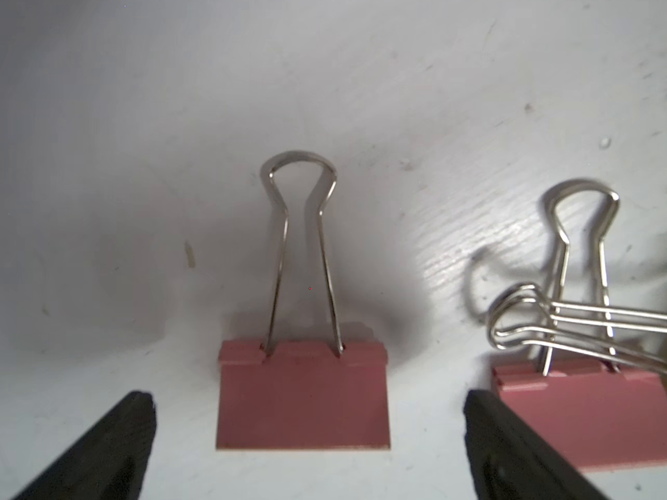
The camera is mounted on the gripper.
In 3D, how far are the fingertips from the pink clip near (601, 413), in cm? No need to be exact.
The gap is 9 cm.
